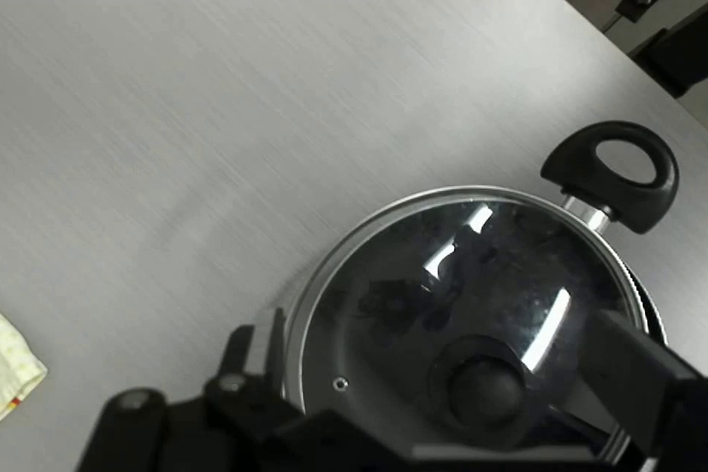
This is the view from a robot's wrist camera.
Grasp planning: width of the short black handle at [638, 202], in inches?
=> Probably around 3.1 inches.
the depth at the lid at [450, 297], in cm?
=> 37.5 centimetres.
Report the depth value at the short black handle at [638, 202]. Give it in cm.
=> About 35.3 centimetres.
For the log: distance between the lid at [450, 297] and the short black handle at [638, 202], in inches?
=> Straight line: 5.3 inches.
